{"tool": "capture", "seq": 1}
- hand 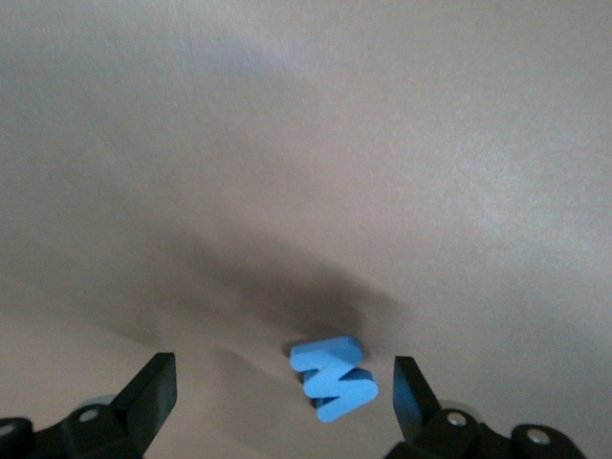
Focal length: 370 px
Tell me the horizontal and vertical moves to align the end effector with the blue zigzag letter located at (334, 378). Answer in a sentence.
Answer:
The end effector points straight at the blue zigzag letter located at (334, 378) after shifting 22 millimetres right and 2 millimetres down.
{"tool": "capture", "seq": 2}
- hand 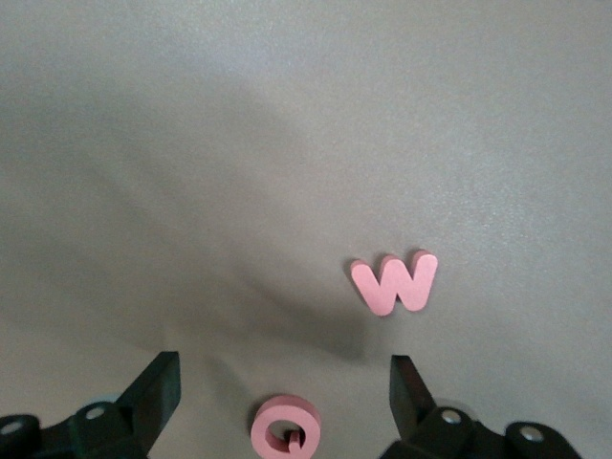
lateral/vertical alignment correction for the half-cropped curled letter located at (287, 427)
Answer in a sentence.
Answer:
For a straight-on approach to the half-cropped curled letter located at (287, 427), shift the end effector 0 millimetres right and 30 millimetres down.
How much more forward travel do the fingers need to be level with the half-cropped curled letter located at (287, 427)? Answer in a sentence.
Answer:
The approach-axis offset between the TCP and the half-cropped curled letter located at (287, 427) is 7 millimetres.
